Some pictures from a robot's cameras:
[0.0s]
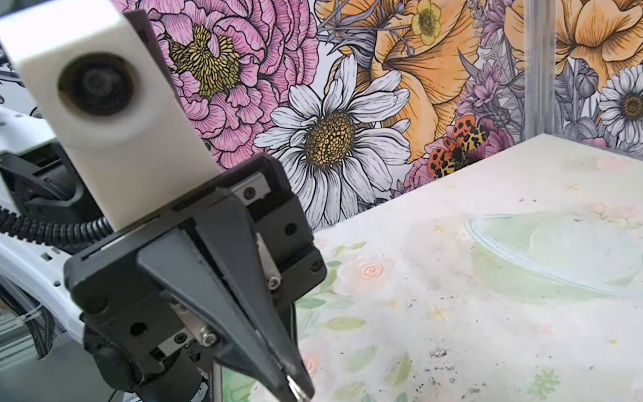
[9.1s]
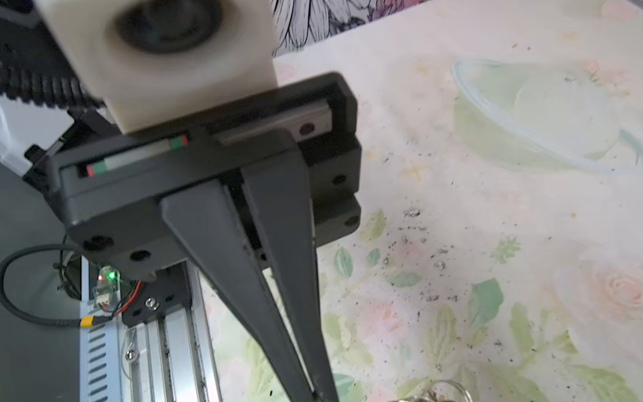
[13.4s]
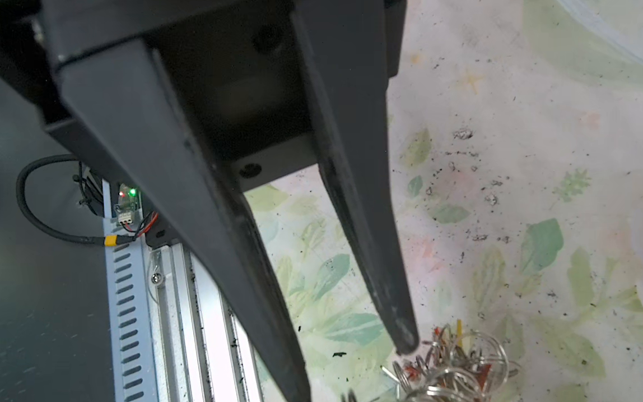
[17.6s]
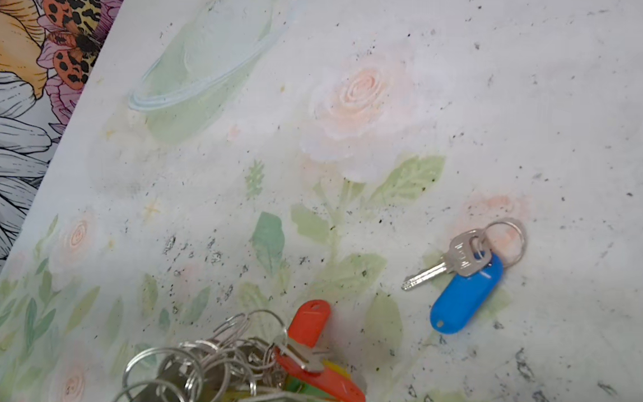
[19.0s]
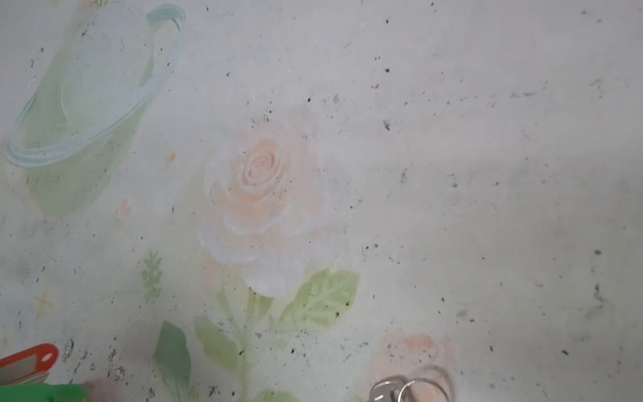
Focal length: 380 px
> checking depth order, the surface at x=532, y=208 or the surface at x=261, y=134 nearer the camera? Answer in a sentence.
It looks like the surface at x=532, y=208 is nearer.
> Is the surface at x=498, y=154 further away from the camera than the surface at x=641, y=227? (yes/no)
yes
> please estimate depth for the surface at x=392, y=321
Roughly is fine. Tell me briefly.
0.18 m.
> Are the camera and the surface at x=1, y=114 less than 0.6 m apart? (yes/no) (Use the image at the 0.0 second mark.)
yes
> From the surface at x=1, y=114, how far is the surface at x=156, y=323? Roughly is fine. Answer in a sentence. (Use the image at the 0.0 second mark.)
My estimate is 0.27 m.
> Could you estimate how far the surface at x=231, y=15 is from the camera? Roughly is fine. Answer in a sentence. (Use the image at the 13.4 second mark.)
I'd estimate 0.09 m.
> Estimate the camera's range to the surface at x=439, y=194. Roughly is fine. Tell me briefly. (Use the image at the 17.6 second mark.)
Maybe 0.23 m.
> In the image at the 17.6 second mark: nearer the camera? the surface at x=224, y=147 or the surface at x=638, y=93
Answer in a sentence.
The surface at x=638, y=93 is closer to the camera.
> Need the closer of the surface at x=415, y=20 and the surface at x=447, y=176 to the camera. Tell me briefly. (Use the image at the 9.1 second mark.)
Looks like the surface at x=447, y=176.
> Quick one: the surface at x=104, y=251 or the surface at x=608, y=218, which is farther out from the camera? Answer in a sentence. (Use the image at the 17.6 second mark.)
The surface at x=104, y=251 is further.
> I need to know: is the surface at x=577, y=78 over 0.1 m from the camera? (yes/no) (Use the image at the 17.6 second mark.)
yes
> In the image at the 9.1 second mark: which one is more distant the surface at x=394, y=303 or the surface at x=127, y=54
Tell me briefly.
Farther: the surface at x=394, y=303
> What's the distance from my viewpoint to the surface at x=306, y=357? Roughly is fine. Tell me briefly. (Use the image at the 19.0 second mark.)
0.20 m from the camera.
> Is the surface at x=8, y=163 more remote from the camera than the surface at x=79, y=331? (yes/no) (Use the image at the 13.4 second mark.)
yes
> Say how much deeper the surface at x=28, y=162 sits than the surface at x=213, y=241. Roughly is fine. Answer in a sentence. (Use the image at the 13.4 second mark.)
The surface at x=28, y=162 is farther by 0.41 m.
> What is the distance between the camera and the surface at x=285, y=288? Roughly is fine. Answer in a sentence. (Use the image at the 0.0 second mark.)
That's 0.20 m.
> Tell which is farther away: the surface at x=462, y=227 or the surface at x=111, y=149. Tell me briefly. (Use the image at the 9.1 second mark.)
the surface at x=462, y=227
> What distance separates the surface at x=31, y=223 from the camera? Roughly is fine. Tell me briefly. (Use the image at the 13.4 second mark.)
Roughly 0.45 m from the viewpoint.
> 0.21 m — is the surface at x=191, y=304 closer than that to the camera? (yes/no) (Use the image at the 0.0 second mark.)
yes
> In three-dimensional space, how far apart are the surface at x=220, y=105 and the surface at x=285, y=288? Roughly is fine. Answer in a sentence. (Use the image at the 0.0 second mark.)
It's about 0.52 m.
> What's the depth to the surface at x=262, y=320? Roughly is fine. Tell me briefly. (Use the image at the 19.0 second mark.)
Roughly 0.22 m.
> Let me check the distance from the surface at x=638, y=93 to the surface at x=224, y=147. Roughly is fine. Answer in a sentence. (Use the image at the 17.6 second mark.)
I'd say 0.32 m.
